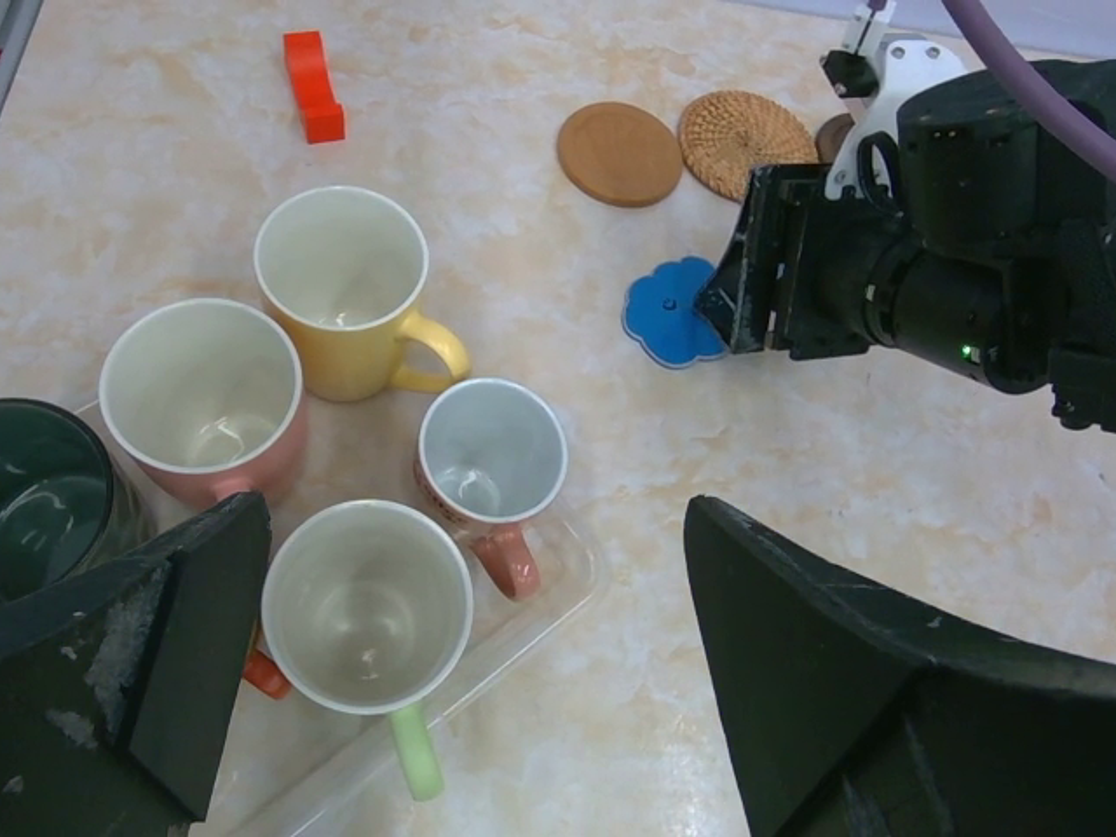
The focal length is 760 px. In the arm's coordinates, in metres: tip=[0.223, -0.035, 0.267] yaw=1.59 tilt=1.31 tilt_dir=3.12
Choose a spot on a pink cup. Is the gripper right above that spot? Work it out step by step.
Pink cup: at (492, 440)
Where the gripper would land: (404, 665)
Offset right in the image ≈ 0.039 m
Offset up in the image ≈ 0.108 m
Image right, in the arm's axes = (cos(yaw), sin(yaw)) = (cos(1.59), sin(1.59)) = (-0.019, 1.000)
Image up, in the arm's axes = (-sin(yaw), cos(yaw)) = (-1.000, -0.019)
Move = offset right × image right + offset up × image up = 0.039 × (-0.019, 1.000) + 0.108 × (-1.000, -0.019) = (-0.109, 0.037) m
Goal = tip + move = (0.223, -0.035) + (-0.109, 0.037) = (0.114, 0.002) m
Length of the move = √((-0.109)² + 0.037²) = 0.115 m
Lined up (within 0.02 m)? 0.115 ≥ 0.02, so no
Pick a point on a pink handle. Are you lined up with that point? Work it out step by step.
Pink handle: at (503, 550)
Where the gripper would land: (404, 665)
Offset right in the image ≈ 0.040 m
Offset up in the image ≈ 0.045 m
Image right, in the arm's axes = (cos(yaw), sin(yaw)) = (cos(1.59), sin(1.59)) = (-0.019, 1.000)
Image up, in the arm's axes = (-sin(yaw), cos(yaw)) = (-1.000, -0.019)
Move = offset right × image right + offset up × image up = 0.040 × (-0.019, 1.000) + 0.045 × (-1.000, -0.019) = (-0.046, 0.039) m
Goal = tip + move = (0.223, -0.035) + (-0.046, 0.039) = (0.177, 0.004) m
Length of the move = √((-0.046)² + 0.039²) = 0.060 m
Lined up (within 0.02 m)? 0.060 ≥ 0.02, so no
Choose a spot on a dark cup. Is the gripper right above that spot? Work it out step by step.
Dark cup: at (9, 510)
Where the gripper would land: (404, 665)
Offset right in the image ≈ -0.196 m
Offset up in the image ≈ 0.069 m
Image right, in the arm's axes = (cos(yaw), sin(yaw)) = (cos(1.59), sin(1.59)) = (-0.019, 1.000)
Image up, in the arm's axes = (-sin(yaw), cos(yaw)) = (-1.000, -0.019)
Move = offset right × image right + offset up × image up = -0.196 × (-0.019, 1.000) + 0.069 × (-1.000, -0.019) = (-0.065, -0.197) m
Goal = tip + move = (0.223, -0.035) + (-0.065, -0.197) = (0.158, -0.232) m
Length of the move = √((-0.065)² + (-0.197)²) = 0.207 m
Lined up (within 0.02 m)? 0.207 ≥ 0.02, so no
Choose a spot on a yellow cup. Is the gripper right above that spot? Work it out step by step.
Yellow cup: at (337, 248)
Where the gripper would land: (404, 665)
Offset right in the image ≈ -0.046 m
Offset up in the image ≈ 0.202 m
Image right, in the arm's axes = (cos(yaw), sin(yaw)) = (cos(1.59), sin(1.59)) = (-0.019, 1.000)
Image up, in the arm's axes = (-sin(yaw), cos(yaw)) = (-1.000, -0.019)
Move = offset right × image right + offset up × image up = -0.046 × (-0.019, 1.000) + 0.202 × (-1.000, -0.019) = (-0.201, -0.050) m
Goal = tip + move = (0.223, -0.035) + (-0.201, -0.050) = (0.022, -0.085) m
Length of the move = √((-0.201)² + (-0.050)²) = 0.207 m
Lined up (within 0.02 m)? 0.207 ≥ 0.02, so no
